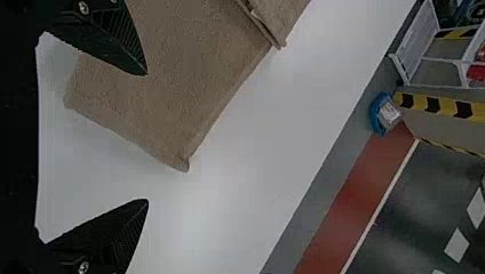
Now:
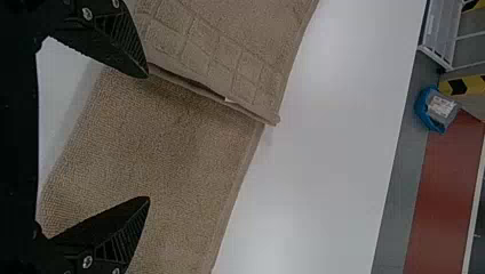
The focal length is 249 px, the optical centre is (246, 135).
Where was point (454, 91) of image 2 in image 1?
[403, 104]
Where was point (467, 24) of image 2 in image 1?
[434, 49]
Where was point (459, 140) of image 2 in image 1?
[391, 146]
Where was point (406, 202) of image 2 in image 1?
[335, 184]
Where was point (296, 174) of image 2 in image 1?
[279, 99]
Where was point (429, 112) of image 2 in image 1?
[379, 114]
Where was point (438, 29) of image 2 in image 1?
[412, 45]
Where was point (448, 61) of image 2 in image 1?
[409, 76]
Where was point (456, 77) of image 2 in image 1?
[409, 92]
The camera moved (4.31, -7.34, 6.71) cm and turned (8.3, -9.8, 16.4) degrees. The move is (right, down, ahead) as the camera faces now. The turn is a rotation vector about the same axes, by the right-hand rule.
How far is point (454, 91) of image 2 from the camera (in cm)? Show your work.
In image 1: (403, 104)
Lens distortion: small
Without the rotation = (403, 104) rotated by (-8.3, 9.8, -16.4) degrees = (453, 84)
Parallax in y = 84 - 91 = -7 px, too small to triangulate
Estimated depth ≈ 182.8 cm
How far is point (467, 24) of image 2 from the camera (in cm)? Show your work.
In image 1: (434, 49)
Lens distortion: small
Without the rotation = (434, 49) rotated by (-8.3, 9.8, -16.4) degrees = (465, 19)
Parallax in y = 19 - 24 = -5 px, too small to triangulate
Estimated depth ≈ 183.3 cm
